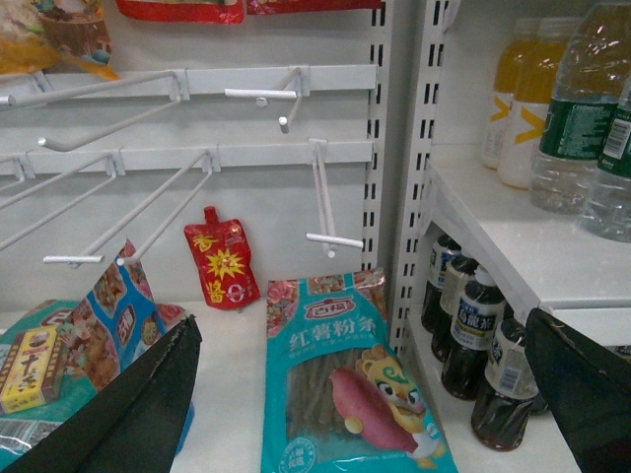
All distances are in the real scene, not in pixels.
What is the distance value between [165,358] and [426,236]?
61.4 centimetres

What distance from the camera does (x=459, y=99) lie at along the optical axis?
21.71 inches

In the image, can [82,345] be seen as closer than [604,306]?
No

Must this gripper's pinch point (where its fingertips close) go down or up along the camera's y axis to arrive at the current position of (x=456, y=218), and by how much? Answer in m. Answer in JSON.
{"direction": "up", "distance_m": 0.058}

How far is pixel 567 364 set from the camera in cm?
8.5

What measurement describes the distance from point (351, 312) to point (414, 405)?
0.16 meters

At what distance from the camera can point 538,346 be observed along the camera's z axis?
0.10 m

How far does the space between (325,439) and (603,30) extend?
0.47 metres

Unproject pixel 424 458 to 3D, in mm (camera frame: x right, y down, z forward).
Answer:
(104, 218, 408)

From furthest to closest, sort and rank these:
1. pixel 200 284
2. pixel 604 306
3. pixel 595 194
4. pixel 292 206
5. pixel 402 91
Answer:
1. pixel 200 284
2. pixel 292 206
3. pixel 402 91
4. pixel 595 194
5. pixel 604 306

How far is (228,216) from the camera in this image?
61.4cm

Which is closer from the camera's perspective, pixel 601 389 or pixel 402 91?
pixel 601 389

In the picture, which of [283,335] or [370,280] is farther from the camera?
[370,280]

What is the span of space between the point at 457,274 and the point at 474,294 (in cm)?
5.6

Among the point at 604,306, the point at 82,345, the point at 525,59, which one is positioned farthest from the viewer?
the point at 525,59

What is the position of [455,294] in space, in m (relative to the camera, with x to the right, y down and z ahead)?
(0.183, 0.064, 0.554)

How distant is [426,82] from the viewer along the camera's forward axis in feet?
1.77

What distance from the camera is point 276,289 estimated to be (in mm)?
671

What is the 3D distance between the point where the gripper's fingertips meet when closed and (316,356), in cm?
44.1

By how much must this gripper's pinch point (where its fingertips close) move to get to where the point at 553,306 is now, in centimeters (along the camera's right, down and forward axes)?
(16.5, 2.2, 19.8)

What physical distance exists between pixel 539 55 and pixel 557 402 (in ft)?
1.49

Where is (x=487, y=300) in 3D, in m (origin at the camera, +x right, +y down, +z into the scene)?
(0.202, 0.064, 0.487)

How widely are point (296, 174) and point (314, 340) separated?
24.2 centimetres

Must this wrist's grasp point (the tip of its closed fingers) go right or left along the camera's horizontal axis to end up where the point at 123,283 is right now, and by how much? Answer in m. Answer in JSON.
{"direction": "left", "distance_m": 0.209}

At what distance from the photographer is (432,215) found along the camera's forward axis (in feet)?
1.89

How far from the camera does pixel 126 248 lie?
40.8cm

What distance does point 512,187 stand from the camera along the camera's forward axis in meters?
0.49
